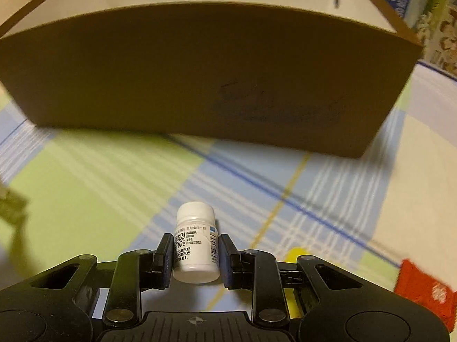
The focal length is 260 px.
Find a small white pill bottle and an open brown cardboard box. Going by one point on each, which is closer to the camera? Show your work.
Small white pill bottle: pixel (196, 240), depth ≈ 12.7 cm
Open brown cardboard box: pixel (196, 78), depth ≈ 15.5 cm
Depths: 12.7 < 15.5
Closer to the camera: small white pill bottle
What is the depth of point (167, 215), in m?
0.179
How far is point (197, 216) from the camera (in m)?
0.138
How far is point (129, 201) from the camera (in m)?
0.187
